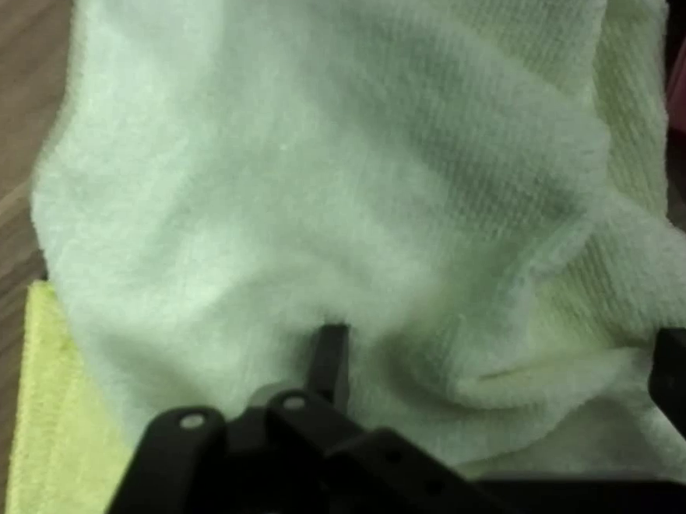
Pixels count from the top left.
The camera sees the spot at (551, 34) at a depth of 0.145 m.
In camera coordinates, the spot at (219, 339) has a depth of 0.157 m.
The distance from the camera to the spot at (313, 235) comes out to 0.156 m.
